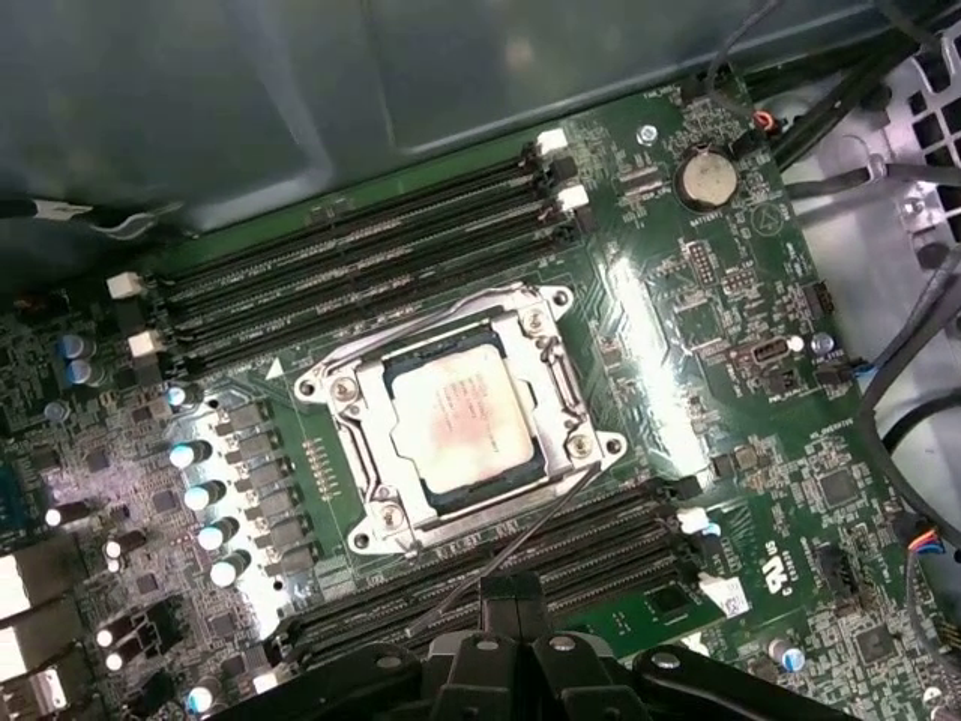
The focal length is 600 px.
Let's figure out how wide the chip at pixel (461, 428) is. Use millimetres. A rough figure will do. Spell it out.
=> Forty-four millimetres.
